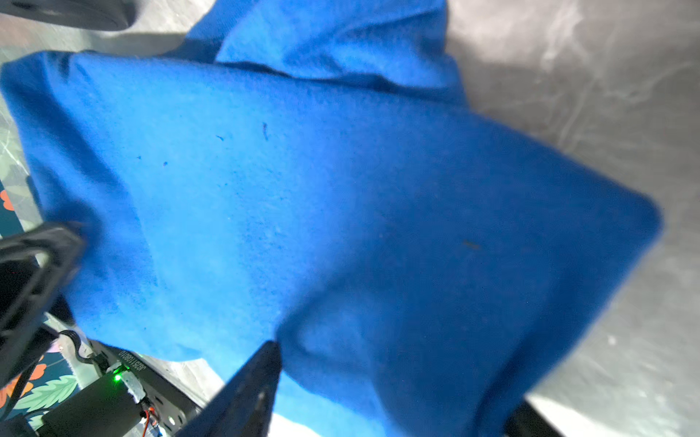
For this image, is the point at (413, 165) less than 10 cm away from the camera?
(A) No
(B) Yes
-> B
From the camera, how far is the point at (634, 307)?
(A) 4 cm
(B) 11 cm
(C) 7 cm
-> C
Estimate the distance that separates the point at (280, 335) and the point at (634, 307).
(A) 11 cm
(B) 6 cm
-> A
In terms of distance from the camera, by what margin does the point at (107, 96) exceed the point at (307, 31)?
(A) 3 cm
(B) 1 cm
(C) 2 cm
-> A
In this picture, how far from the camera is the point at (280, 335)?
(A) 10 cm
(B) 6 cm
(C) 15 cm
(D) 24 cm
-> A
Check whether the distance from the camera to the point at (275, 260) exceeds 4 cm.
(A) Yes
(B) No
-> A
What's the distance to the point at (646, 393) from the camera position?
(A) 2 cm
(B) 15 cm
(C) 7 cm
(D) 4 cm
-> C
